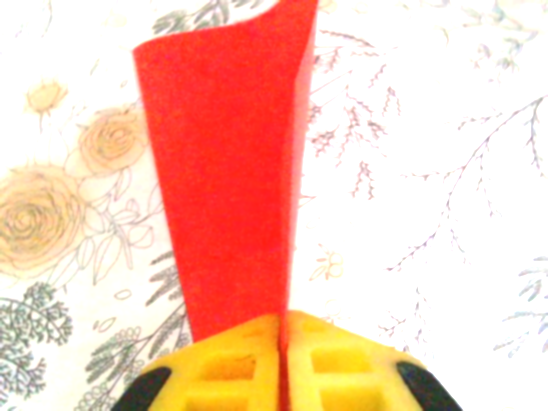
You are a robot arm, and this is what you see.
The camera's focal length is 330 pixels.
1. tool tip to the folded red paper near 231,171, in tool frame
left: 0.8 inches, up: 1.1 inches, forward: 1.9 inches
